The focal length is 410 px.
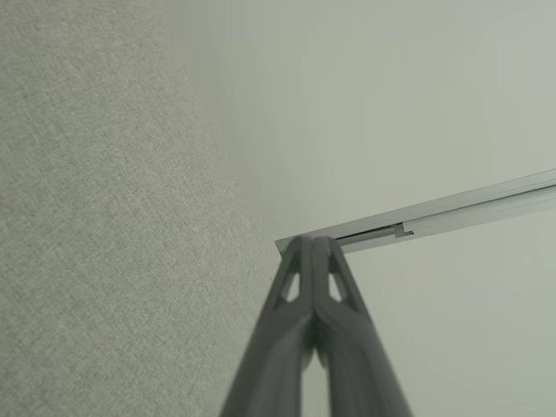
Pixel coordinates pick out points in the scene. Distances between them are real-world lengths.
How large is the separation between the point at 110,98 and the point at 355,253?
0.589m

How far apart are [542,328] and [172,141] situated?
793 millimetres

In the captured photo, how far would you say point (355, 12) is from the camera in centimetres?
61.1

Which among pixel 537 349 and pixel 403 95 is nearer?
pixel 403 95

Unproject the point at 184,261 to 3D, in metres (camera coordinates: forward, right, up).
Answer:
(0.276, -0.061, -0.036)

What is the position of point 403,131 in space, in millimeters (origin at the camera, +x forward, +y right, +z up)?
(661, 209, 130)

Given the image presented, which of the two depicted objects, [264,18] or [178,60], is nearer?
[178,60]

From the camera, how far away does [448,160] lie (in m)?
0.663

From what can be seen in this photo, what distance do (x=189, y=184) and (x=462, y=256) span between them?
592mm

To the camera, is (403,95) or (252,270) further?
(403,95)

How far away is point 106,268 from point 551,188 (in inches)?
27.45

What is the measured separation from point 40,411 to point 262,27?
613 mm

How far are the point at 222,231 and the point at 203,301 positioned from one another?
2.84 inches

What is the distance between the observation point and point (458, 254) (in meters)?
0.725

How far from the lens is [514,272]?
2.333 ft

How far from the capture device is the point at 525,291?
2.360ft

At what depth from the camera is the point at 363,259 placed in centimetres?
77.7

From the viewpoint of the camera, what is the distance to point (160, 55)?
34.1 cm

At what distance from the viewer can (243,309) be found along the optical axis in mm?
327

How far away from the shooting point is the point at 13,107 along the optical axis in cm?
19.9

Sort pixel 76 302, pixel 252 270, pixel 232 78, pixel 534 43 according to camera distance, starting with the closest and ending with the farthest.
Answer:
pixel 76 302, pixel 252 270, pixel 534 43, pixel 232 78

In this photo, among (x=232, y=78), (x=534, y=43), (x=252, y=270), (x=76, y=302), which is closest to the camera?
(x=76, y=302)

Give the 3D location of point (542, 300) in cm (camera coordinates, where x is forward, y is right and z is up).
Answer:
(71.7, 50.6, -17.7)
